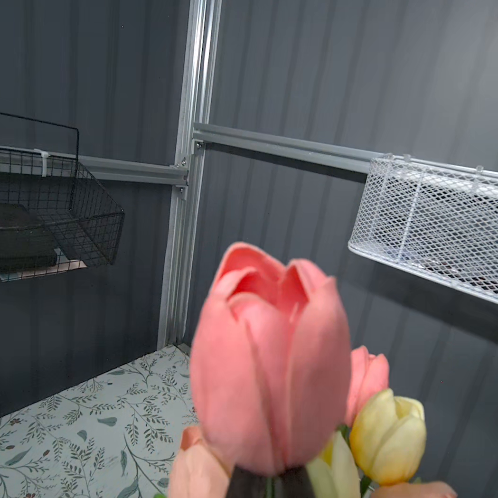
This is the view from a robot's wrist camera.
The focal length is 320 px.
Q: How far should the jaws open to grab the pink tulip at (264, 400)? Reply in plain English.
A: Looks like 39mm.
